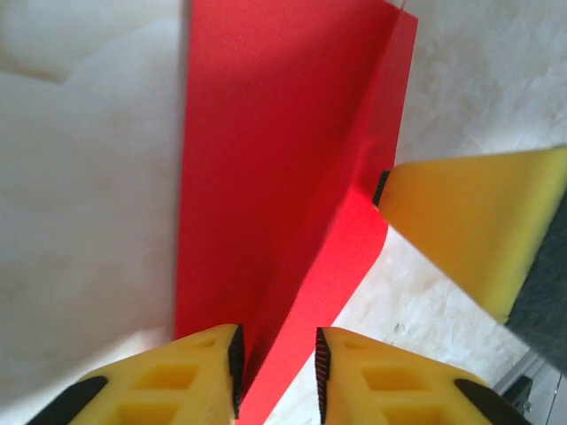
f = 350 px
In this photo, of the spot at pixel (264, 188) and the spot at pixel (355, 405), the more distant one is the spot at pixel (264, 188).
In this photo, of the spot at pixel (474, 388) and the spot at pixel (272, 120), the more distant one is the spot at pixel (272, 120).
In this photo, of the spot at pixel (405, 376) and the spot at pixel (282, 150), the more distant one is the spot at pixel (282, 150).
